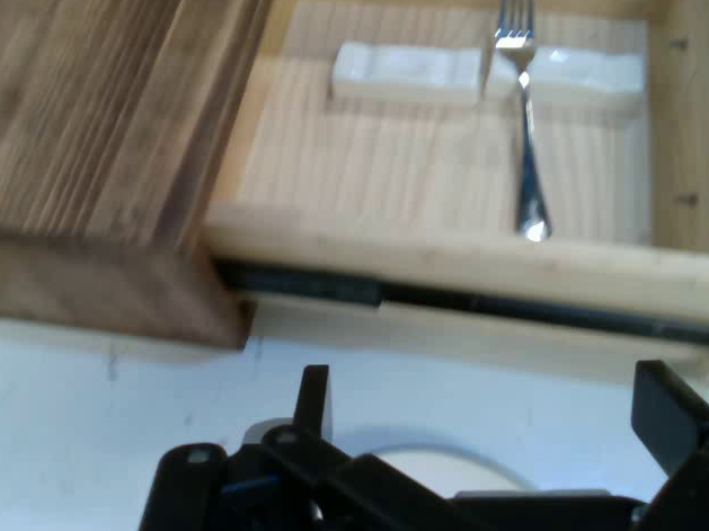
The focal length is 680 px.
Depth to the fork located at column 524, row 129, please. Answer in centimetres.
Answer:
49.0 cm.
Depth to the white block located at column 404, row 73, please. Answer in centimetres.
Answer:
50.0 cm.
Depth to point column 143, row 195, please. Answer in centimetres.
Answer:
34.0 cm.
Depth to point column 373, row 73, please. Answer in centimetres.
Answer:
50.2 cm.
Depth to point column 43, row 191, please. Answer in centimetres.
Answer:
34.5 cm.
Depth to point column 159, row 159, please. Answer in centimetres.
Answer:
35.1 cm.
